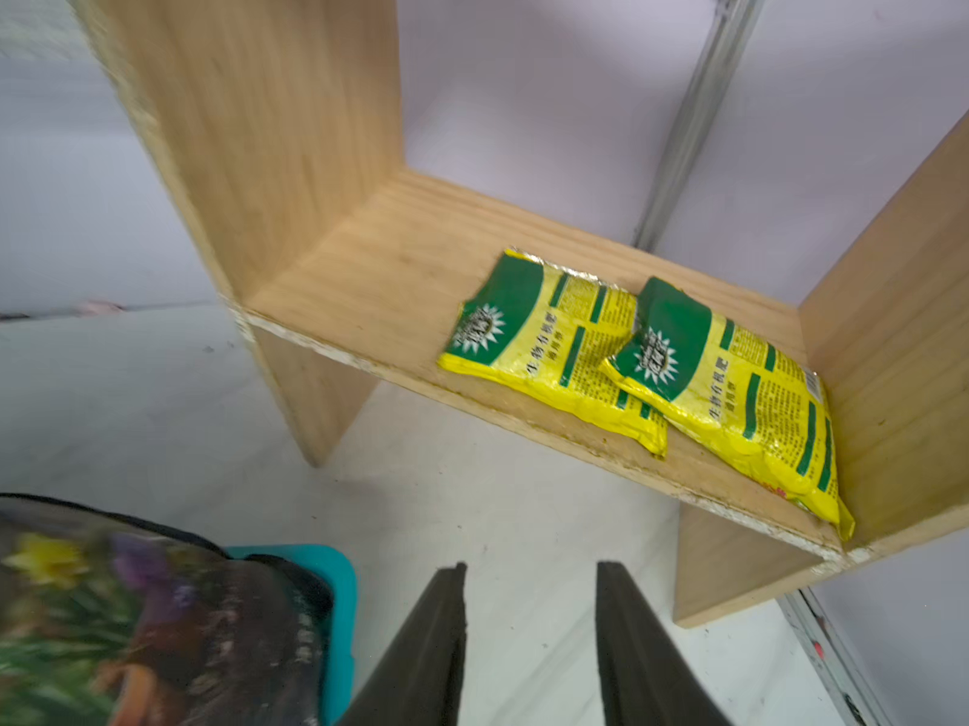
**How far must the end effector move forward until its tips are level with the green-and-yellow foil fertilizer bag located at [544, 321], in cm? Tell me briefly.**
It's 17.1 cm.

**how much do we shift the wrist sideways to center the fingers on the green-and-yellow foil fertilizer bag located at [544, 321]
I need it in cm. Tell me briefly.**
Approximately 0.8 cm right.

